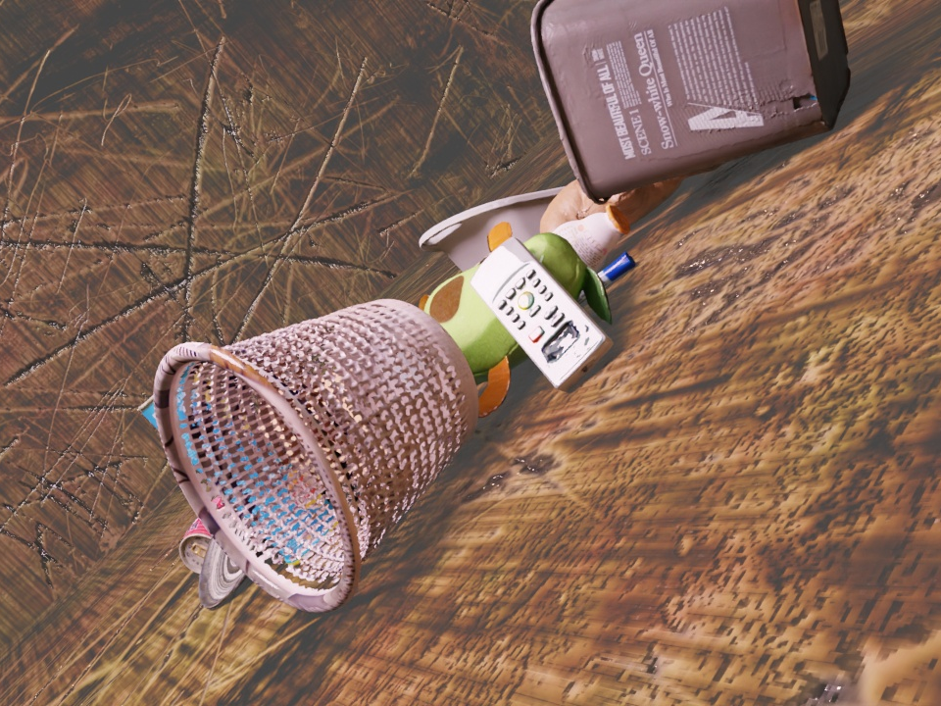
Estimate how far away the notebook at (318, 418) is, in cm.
95.2
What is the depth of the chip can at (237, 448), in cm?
86.3
